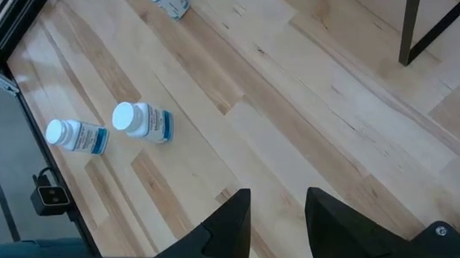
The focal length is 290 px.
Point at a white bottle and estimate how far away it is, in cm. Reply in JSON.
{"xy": [141, 119], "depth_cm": 39.1}
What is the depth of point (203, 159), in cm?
42.3
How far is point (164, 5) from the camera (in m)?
0.445
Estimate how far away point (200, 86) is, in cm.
44.2
